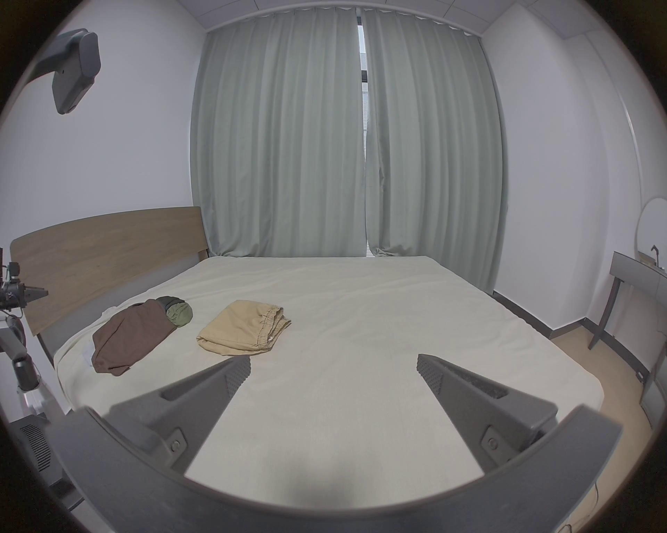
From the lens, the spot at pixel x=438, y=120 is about 1.06 m away.
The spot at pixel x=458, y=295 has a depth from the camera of 0.76 m.
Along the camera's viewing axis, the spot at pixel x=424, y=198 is 1.32 m out.
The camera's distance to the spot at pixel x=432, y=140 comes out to 1.13 m.
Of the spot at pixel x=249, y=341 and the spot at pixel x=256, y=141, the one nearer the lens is the spot at pixel x=249, y=341.
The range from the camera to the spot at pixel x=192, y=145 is 1.15 m.
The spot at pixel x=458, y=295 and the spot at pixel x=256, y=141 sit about 1.73 m from each other.
